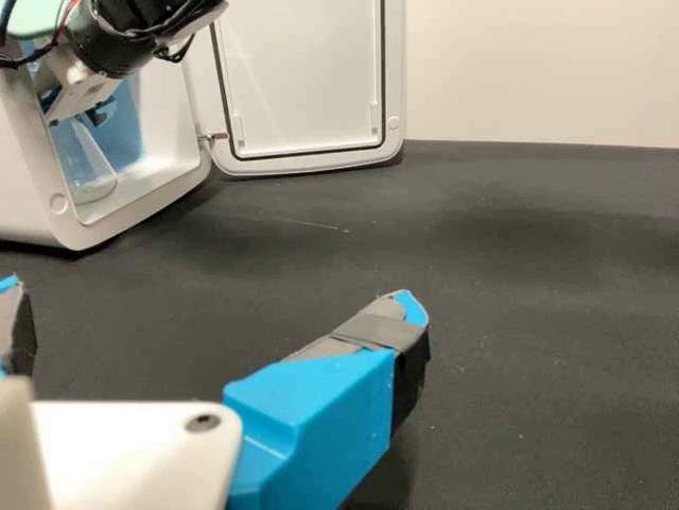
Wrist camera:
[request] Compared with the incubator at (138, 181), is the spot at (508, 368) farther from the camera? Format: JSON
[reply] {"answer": false}
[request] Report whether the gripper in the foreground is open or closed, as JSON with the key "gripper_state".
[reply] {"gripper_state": "open"}
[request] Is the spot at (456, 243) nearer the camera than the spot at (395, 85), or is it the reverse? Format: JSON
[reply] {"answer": "spot at (456, 243)"}
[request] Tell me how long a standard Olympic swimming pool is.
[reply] A standard Olympic swimming pool is 50 metres long.
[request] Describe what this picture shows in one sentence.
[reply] A blue-fingered gripper is in the foreground over a black surface, while another robot arm reaches into an open white box with a clear container inside.
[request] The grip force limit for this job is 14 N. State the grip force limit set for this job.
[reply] 14 N
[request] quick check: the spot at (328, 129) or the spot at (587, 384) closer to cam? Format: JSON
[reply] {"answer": "spot at (587, 384)"}
